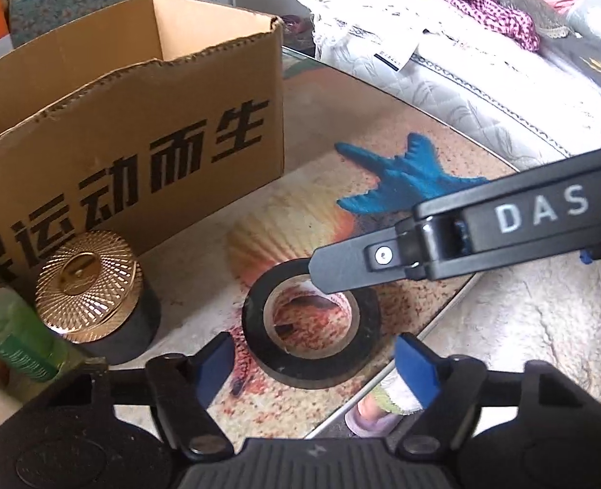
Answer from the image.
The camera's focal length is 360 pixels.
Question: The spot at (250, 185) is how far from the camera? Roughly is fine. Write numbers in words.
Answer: twenty-four centimetres

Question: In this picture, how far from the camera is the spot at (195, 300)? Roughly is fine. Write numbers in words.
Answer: nineteen centimetres

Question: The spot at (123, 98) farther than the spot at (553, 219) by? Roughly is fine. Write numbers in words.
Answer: eight centimetres

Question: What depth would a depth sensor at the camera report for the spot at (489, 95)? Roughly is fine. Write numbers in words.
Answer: thirty-nine centimetres

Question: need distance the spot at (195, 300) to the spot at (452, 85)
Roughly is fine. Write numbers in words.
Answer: forty-four centimetres

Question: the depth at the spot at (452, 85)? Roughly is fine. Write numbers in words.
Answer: forty-three centimetres

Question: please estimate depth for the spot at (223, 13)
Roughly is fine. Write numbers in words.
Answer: twenty centimetres

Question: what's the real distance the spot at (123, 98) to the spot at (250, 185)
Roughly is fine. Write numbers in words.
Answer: eleven centimetres

